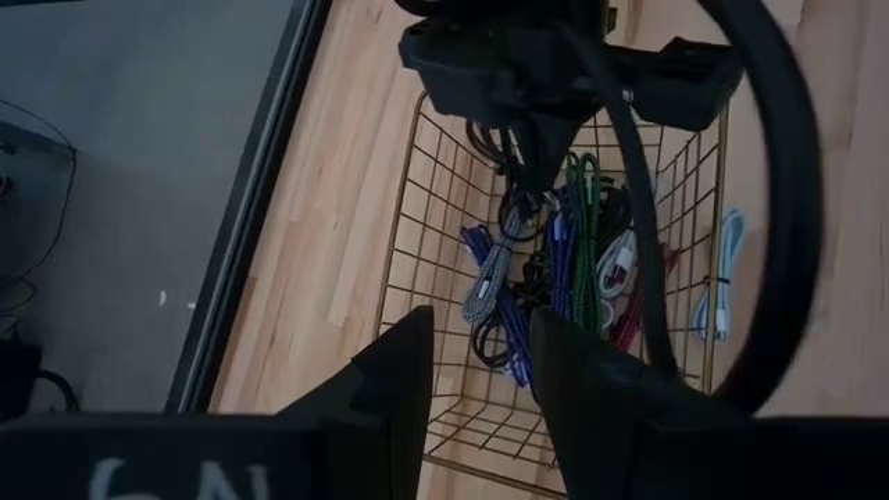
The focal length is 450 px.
Distance from the claw tips to the basket @ (486, 438) is estimated at 33.6 centimeters.
